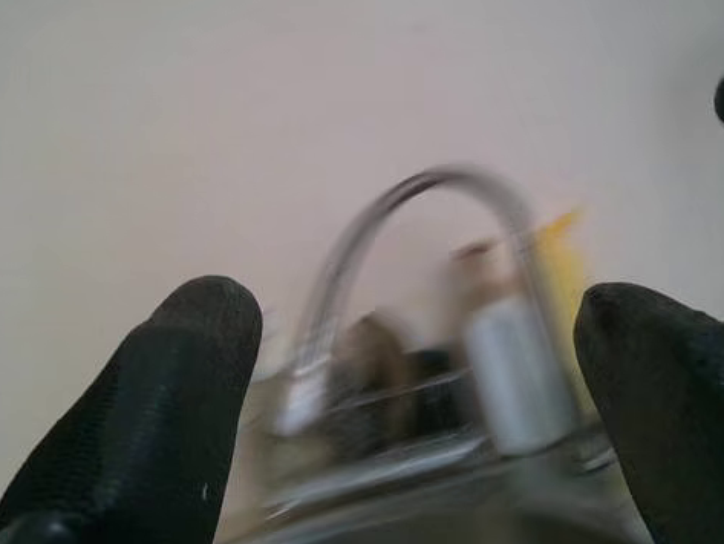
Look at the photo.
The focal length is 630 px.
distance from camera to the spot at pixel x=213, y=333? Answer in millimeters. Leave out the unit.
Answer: 81
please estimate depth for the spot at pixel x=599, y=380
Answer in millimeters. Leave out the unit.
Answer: 97
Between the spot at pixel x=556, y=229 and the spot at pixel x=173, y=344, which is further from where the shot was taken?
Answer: spot at pixel x=556, y=229
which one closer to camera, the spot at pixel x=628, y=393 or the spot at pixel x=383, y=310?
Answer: spot at pixel x=628, y=393
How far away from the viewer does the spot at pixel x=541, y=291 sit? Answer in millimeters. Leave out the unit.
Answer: 543
